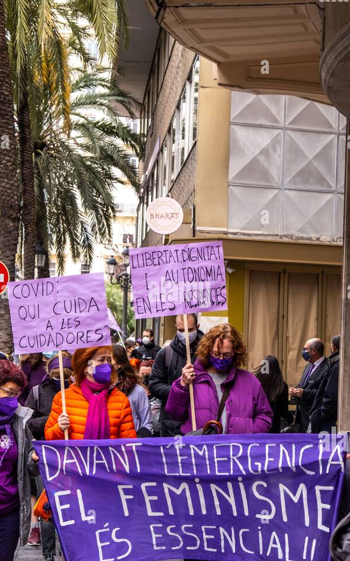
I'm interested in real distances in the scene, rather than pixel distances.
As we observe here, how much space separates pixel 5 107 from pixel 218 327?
1004 centimetres

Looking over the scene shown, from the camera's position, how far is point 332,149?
1990 centimetres

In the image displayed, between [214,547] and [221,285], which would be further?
[221,285]

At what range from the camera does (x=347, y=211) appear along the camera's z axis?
36.6ft

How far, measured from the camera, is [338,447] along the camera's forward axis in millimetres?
5532

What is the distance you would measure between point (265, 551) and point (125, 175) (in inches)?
1019

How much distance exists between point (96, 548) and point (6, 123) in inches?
440

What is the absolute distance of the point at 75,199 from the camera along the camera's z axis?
93.6ft

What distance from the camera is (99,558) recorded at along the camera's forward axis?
5.61 meters

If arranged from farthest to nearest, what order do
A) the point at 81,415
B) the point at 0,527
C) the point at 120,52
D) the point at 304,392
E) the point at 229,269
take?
the point at 120,52, the point at 229,269, the point at 304,392, the point at 81,415, the point at 0,527

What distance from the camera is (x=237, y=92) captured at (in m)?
19.3

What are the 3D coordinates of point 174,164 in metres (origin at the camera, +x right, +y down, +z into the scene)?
(-0.01, -3.22, 25.63)

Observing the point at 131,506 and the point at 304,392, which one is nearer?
the point at 131,506

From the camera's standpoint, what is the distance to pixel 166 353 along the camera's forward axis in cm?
795

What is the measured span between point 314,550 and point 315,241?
14.3 metres

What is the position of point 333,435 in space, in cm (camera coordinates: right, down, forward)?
(98, 95, 564)

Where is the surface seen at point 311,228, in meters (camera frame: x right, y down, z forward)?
(2.88, -1.10, 19.49)

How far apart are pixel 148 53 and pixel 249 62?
1010 inches

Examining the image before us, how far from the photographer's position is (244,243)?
18777 millimetres

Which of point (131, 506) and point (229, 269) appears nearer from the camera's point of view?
point (131, 506)

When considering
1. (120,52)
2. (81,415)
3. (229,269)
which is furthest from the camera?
(120,52)

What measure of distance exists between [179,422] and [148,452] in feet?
3.77

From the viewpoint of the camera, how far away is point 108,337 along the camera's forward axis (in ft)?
21.2
